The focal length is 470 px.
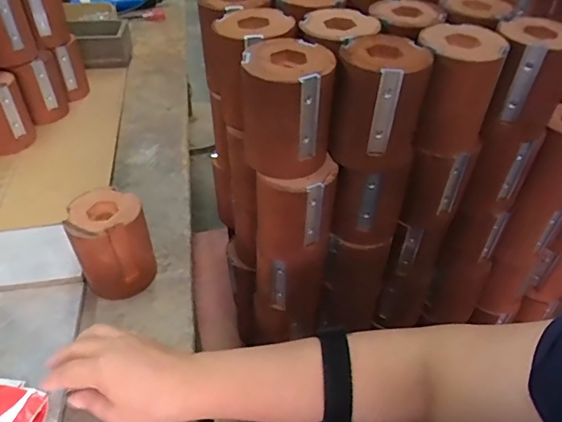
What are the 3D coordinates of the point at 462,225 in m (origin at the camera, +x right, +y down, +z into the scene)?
(0.213, 0.017, 0.554)

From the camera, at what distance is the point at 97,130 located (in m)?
0.79

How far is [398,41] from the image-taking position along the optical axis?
0.42 meters

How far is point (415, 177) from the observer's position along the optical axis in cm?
49.7

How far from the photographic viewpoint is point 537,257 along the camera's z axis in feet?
2.04

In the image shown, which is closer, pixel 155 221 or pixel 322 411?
pixel 322 411

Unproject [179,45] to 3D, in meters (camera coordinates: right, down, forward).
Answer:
(-0.234, -0.380, 1.085)

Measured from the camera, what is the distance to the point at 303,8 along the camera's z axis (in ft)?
1.63

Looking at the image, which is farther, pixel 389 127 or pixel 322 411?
pixel 389 127

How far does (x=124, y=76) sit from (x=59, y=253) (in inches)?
20.68

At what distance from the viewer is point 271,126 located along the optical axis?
0.40m

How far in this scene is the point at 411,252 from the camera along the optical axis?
57.1 centimetres

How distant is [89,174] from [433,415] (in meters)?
0.55

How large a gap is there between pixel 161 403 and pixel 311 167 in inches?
9.15

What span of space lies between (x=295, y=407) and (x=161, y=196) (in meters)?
0.39

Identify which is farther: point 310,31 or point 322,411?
point 310,31

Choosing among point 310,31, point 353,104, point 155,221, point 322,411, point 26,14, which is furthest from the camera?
point 26,14

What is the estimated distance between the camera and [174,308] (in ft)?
1.71

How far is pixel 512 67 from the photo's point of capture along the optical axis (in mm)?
429

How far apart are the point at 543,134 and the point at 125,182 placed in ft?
1.77

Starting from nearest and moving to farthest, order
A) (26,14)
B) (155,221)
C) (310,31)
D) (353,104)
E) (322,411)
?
(322,411), (353,104), (310,31), (155,221), (26,14)

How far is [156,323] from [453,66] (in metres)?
0.39

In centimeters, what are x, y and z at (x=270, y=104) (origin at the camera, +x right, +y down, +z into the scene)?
(-0.9, -8.7, 38.5)
